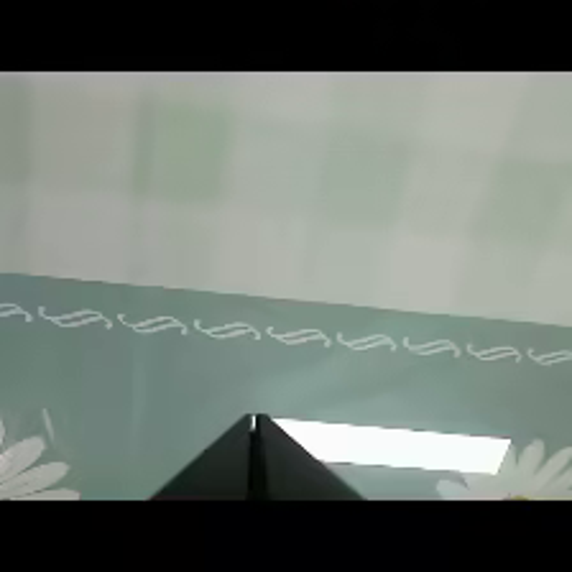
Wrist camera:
For this image, determine the depth of point (384,320). Measure in inches. Roughly is fine. -> About 12 inches.
In this photo, does point (118,271) lie less than 6 inches from the point the shot was taken from? -> No.
how far away is point (420,174) from the camera in this shot
Measure in inches. Roughly is fine. -> About 11 inches.
Does point (65,443) appear closer to the camera than point (60,123) in this picture? -> No.
Tell me the distance between the camera and point (116,483). Measure in inches. Roughly is fine. -> About 13 inches.
How far into the scene is point (412,361), counting from the camera? Measure in inches. Roughly is fine. -> About 13 inches.
